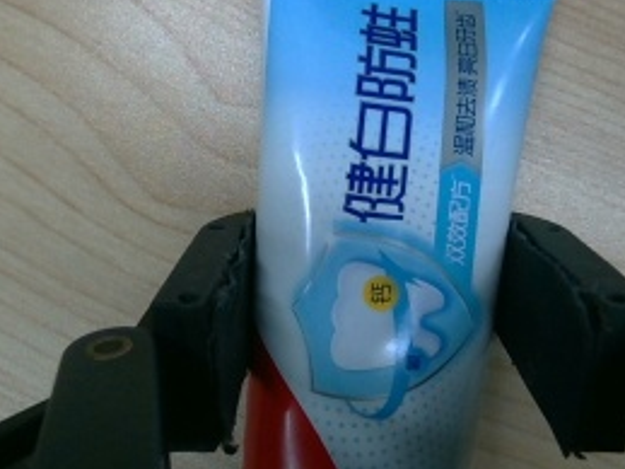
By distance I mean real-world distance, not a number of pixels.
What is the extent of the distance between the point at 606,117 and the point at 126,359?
101 millimetres

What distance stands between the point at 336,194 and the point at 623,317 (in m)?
0.04

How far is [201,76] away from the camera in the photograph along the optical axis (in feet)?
0.36

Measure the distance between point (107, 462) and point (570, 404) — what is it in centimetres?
5.7

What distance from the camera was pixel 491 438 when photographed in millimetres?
109

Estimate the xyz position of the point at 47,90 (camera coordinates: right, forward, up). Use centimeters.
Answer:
(-5.6, 11.3, 3.1)

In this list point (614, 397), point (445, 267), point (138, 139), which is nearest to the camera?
point (614, 397)

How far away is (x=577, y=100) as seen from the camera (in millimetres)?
106

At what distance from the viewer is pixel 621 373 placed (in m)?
0.07

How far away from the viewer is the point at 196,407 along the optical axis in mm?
70

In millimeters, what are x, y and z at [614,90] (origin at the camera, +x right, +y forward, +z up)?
(63, 105, 30)

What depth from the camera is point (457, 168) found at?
0.09 m

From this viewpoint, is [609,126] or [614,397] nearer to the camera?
[614,397]

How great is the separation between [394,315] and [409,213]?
0.74 inches

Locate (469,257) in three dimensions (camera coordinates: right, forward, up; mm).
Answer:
(25, 83, -4)

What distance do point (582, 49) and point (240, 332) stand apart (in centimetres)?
8.9

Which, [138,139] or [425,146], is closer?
[425,146]

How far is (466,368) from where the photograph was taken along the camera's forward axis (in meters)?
0.08

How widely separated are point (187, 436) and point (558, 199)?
84 millimetres

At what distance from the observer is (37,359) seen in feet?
0.38

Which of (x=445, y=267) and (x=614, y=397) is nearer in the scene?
(x=614, y=397)

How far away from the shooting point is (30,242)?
114mm

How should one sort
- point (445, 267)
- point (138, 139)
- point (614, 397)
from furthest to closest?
point (138, 139) → point (445, 267) → point (614, 397)
